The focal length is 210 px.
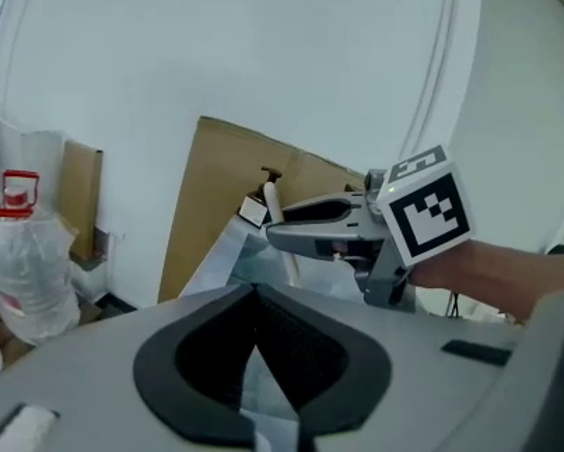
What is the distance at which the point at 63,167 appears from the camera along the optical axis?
0.519 m

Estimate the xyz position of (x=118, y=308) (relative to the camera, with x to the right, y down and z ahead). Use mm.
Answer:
(-760, 436, 834)

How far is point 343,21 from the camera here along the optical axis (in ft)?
1.300

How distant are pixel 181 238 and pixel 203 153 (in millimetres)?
292

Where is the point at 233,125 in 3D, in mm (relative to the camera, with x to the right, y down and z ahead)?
(-127, -268, 508)

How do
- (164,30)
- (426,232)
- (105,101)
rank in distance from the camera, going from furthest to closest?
(105,101)
(164,30)
(426,232)

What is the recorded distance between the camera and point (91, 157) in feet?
1.707

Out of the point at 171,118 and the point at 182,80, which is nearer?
the point at 182,80

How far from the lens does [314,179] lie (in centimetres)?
55.6

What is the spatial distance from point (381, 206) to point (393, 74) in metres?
0.543

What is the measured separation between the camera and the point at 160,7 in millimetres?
351

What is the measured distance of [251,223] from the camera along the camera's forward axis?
1.626 ft

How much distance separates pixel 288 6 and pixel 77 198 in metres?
0.948

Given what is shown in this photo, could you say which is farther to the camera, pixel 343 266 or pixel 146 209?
pixel 146 209

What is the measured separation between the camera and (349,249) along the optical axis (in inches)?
7.93

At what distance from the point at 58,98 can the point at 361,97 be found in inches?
43.25

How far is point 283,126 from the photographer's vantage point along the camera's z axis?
0.517 meters

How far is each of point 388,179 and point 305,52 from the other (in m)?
0.485

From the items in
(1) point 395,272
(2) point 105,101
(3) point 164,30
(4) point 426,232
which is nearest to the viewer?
(4) point 426,232

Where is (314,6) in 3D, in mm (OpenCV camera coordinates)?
(111, -566, 377)

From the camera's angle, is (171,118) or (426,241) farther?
(171,118)

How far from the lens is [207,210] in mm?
599

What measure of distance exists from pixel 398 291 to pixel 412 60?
61.0cm
